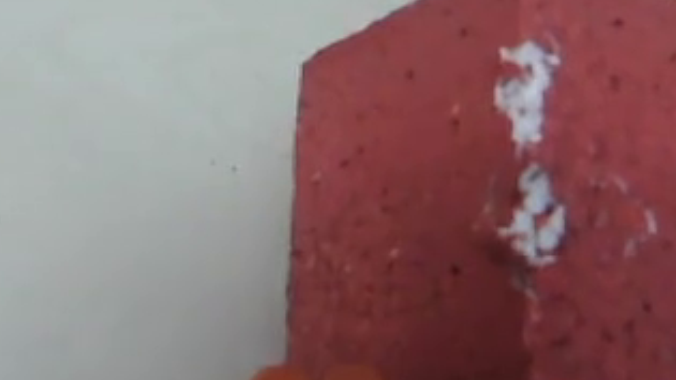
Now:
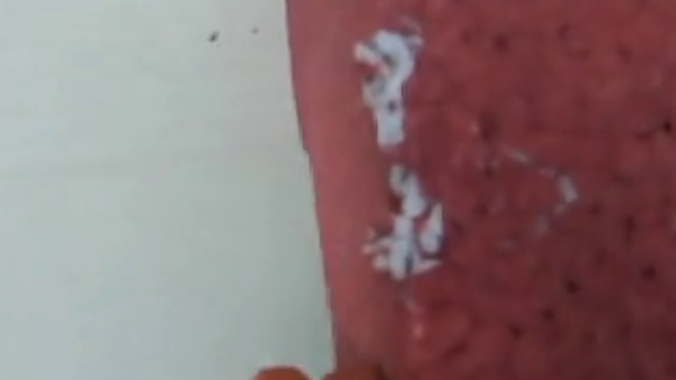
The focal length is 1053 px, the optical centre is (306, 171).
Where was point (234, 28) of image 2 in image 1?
out of view
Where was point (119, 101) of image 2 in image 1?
out of view
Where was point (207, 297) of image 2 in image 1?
out of view
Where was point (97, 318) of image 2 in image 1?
out of view
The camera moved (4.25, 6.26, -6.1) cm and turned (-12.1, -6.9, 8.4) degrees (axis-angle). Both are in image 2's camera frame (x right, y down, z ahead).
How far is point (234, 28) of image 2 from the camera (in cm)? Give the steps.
Match in image 1: out of view, so can't triangulate
Depth by eye ≈ 27.0 cm
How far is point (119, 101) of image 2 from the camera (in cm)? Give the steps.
Match in image 1: out of view, so can't triangulate
Depth by eye ≈ 25.6 cm
